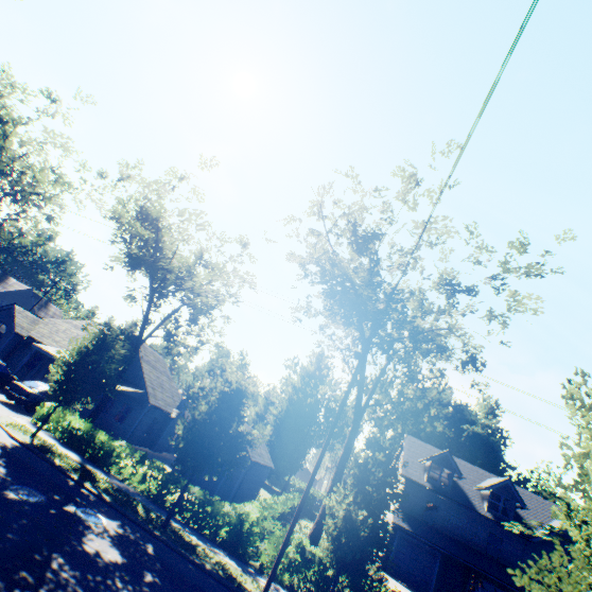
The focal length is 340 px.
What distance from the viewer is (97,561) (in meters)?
9.68

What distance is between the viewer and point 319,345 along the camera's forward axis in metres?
29.1

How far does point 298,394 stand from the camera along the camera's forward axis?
56.9m

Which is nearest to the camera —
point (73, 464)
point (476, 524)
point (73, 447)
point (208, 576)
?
point (208, 576)

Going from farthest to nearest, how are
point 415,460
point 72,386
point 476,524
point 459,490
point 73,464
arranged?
point 415,460, point 459,490, point 476,524, point 72,386, point 73,464

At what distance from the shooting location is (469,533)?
2695 cm

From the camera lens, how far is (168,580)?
10663 mm

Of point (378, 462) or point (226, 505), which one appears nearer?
point (378, 462)

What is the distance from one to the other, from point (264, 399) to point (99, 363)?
57282 mm

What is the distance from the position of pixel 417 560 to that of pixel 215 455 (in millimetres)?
22265

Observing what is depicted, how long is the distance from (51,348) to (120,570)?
25.4m

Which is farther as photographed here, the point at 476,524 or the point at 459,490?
the point at 459,490

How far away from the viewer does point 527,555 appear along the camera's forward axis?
25.9m

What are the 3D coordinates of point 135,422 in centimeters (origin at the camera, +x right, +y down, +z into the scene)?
(-1335, 1055, 2911)

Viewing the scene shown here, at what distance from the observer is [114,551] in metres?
10.7

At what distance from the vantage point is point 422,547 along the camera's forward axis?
2693 centimetres

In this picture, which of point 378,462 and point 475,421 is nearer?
point 378,462

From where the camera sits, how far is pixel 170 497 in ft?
65.2

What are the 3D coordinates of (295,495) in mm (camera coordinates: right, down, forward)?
(50, 23297, 40161)

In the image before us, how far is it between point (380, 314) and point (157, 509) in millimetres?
14749

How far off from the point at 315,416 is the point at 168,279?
43.4 m

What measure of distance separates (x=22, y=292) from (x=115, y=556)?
9302 cm

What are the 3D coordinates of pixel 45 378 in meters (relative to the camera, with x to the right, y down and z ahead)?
(-22.77, 7.44, 31.96)
